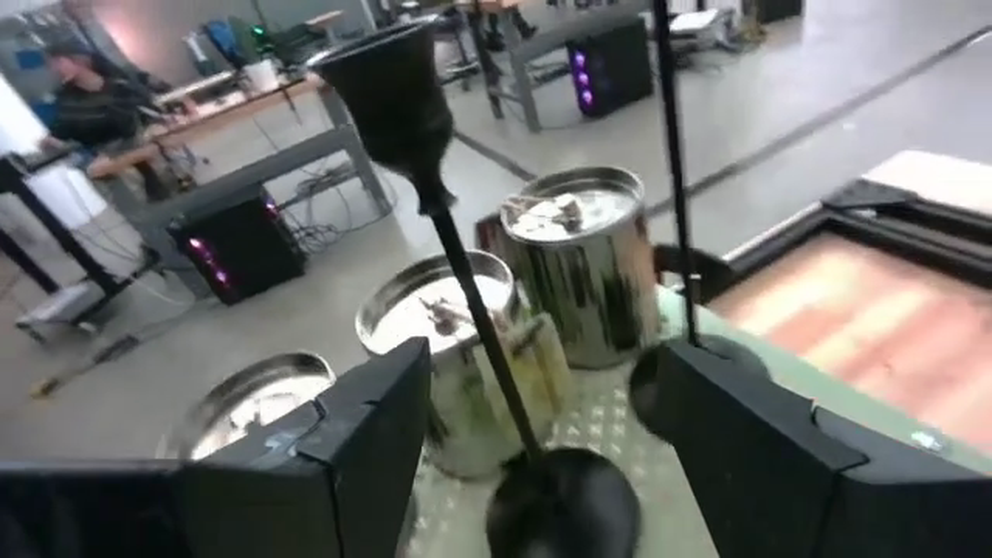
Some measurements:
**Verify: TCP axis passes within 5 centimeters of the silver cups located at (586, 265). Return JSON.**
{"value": true}

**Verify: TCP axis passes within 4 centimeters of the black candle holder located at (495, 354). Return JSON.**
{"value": true}

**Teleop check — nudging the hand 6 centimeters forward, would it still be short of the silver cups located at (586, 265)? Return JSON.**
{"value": true}

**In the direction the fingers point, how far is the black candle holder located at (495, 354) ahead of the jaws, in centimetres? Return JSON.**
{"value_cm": 5.0}

